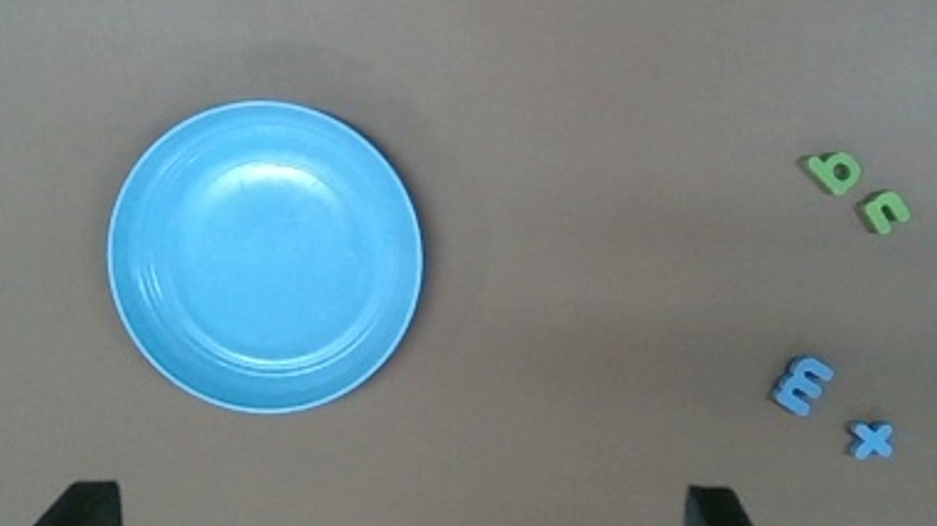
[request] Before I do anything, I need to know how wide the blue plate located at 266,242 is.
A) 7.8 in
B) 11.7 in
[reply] A
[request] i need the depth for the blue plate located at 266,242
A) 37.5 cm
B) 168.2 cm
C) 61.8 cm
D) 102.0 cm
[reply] C
